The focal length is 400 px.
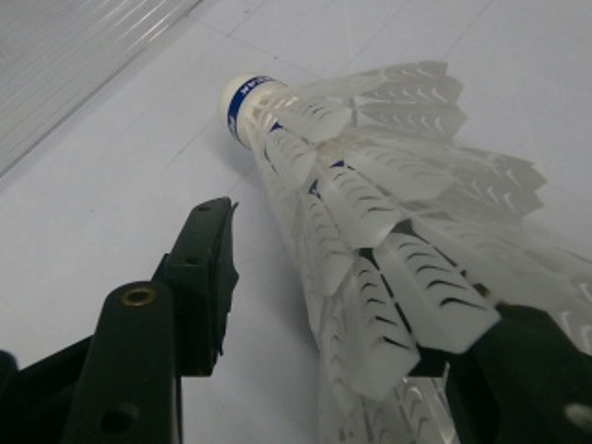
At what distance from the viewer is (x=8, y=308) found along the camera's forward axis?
138 mm

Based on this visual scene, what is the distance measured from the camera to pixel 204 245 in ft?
0.26

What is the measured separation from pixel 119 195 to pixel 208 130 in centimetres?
4.4

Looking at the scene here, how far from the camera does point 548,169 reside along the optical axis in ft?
0.45

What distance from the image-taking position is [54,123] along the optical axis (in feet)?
0.57

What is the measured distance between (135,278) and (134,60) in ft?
0.37

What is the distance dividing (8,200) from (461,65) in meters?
0.19

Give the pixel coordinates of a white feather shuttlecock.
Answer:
(374, 185)

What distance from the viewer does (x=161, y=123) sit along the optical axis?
168mm

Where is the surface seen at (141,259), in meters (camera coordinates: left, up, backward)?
(0.055, -0.014, -0.140)

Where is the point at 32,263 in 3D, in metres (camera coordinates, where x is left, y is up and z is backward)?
(0.100, -0.016, -0.145)

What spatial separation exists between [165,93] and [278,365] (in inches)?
5.00

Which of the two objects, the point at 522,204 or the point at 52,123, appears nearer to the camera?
the point at 522,204

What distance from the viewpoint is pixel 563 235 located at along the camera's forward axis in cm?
12.7

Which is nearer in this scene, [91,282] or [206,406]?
[206,406]

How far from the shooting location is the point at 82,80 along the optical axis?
0.18 m

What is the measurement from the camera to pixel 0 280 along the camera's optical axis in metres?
0.14

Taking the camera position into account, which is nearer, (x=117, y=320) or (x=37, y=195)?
(x=117, y=320)
